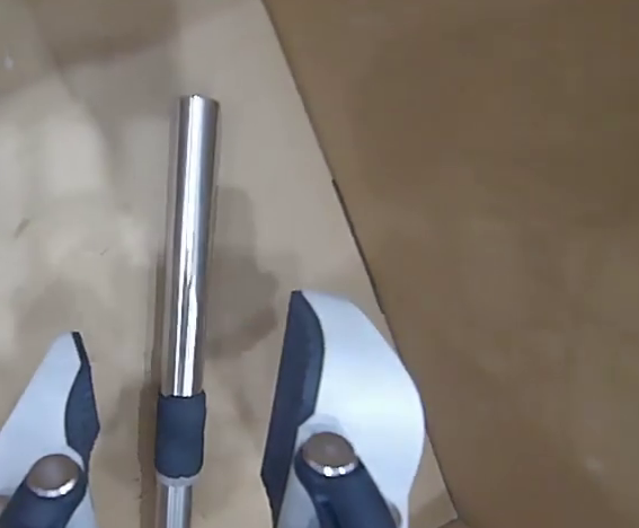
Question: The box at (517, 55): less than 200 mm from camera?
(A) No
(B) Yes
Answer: B

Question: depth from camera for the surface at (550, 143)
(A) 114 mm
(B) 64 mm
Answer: A

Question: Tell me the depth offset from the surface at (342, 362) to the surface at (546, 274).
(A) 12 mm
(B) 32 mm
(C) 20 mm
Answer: B

